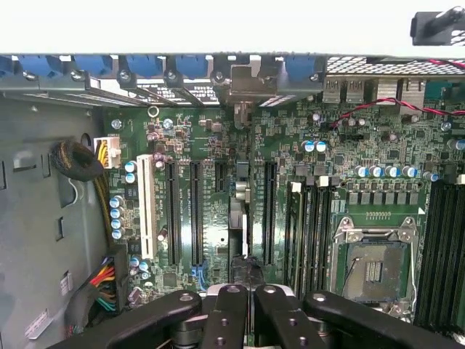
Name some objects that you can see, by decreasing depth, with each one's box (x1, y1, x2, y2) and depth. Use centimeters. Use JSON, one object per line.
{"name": "black expansion slot", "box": [414, 182, 465, 334], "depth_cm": 25.6}
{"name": "green motherboard", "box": [103, 100, 465, 321], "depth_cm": 24.4}
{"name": "blue silver capacitor", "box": [129, 256, 141, 268], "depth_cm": 24.2}
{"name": "black expansion slot", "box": [165, 161, 181, 265], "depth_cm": 24.1}
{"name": "blue silver capacitor", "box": [112, 228, 124, 240], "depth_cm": 23.7}
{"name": "blue silver capacitor", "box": [111, 219, 122, 230], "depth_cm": 23.6}
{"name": "blue silver capacitor", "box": [109, 196, 124, 208], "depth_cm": 23.2}
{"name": "black expansion slot", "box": [214, 160, 228, 193], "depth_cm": 23.1}
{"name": "black memory slot", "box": [190, 161, 203, 266], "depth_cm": 23.1}
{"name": "blue silver capacitor", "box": [125, 173, 136, 184], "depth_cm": 23.0}
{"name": "black memory slot", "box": [262, 161, 277, 265], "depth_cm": 23.0}
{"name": "blue silver capacitor", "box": [124, 161, 137, 173], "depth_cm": 22.9}
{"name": "blue silver capacitor", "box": [302, 140, 315, 153], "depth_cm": 22.7}
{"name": "white PCI slot", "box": [137, 154, 157, 259], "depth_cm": 22.5}
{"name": "blue plastic clip", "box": [73, 55, 113, 76], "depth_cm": 11.1}
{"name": "blue plastic clip", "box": [18, 55, 63, 79], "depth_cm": 11.0}
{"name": "blue plastic clip", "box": [284, 55, 315, 82], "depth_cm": 11.0}
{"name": "blue plastic clip", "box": [176, 55, 208, 79], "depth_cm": 11.0}
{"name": "blue plastic clip", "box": [126, 55, 163, 77], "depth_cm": 10.9}

